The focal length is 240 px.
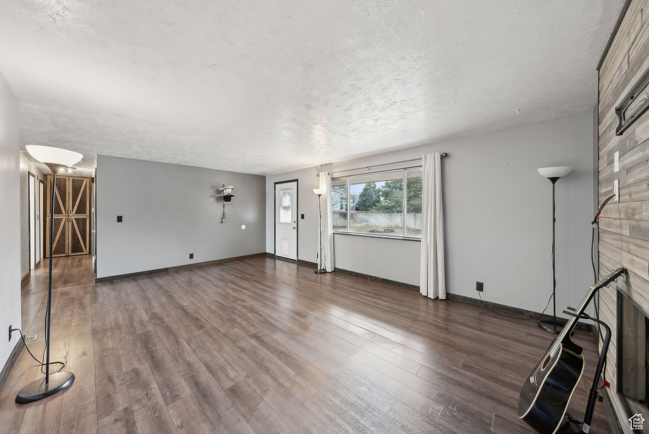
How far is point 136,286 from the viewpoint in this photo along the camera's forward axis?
4.42 m

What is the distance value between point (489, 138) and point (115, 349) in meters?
5.02

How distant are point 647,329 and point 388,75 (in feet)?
7.22

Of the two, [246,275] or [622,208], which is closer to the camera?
[622,208]

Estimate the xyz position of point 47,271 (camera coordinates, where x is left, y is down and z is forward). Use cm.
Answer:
(644, 126, 565)

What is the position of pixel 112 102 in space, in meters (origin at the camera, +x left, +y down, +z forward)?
(2.11, -1.14, 2.41)

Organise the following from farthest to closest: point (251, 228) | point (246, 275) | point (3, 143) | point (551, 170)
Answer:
point (251, 228), point (246, 275), point (551, 170), point (3, 143)

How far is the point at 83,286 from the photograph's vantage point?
439 centimetres

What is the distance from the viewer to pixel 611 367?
160 centimetres

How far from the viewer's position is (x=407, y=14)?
4.45 ft

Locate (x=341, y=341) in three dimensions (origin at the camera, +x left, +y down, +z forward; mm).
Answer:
(-178, 1301, 2545)

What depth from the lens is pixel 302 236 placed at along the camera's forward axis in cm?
622

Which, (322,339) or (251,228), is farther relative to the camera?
(251,228)

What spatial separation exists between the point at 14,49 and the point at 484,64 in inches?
129

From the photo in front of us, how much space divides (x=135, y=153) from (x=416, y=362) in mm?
5560

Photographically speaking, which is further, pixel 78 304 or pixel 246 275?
pixel 246 275

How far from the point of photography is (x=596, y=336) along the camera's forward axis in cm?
251

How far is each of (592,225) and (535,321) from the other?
1.27 metres

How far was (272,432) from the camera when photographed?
4.84ft

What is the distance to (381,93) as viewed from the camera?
7.41 ft

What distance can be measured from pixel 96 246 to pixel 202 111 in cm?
399

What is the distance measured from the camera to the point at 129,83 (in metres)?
2.05

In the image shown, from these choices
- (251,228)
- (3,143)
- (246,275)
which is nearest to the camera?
(3,143)
